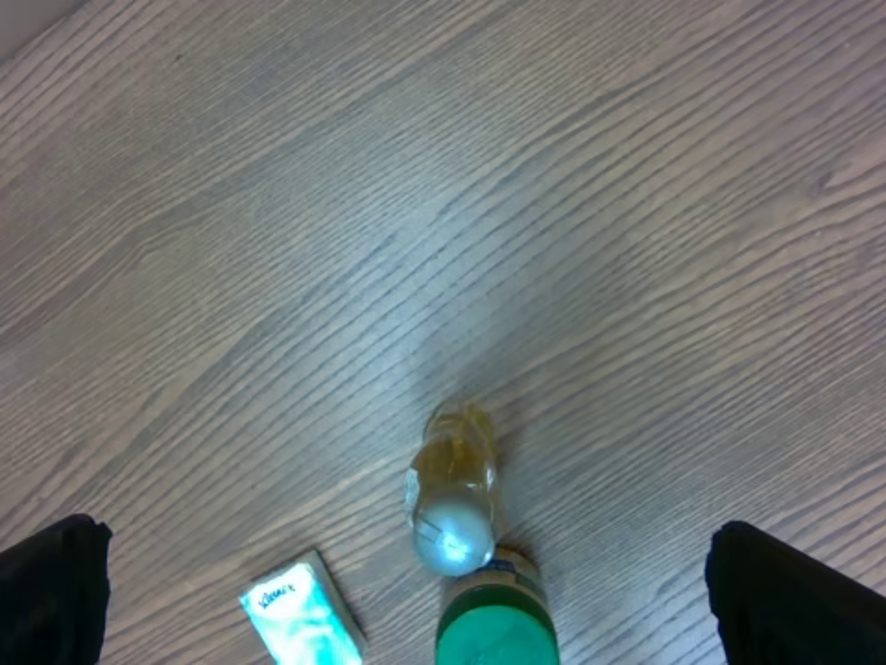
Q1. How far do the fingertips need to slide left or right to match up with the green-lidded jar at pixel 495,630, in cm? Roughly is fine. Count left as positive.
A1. -4

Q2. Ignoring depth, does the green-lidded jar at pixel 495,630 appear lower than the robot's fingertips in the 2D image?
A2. yes

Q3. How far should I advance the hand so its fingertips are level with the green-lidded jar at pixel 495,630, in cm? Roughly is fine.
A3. 14

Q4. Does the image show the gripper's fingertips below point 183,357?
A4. yes

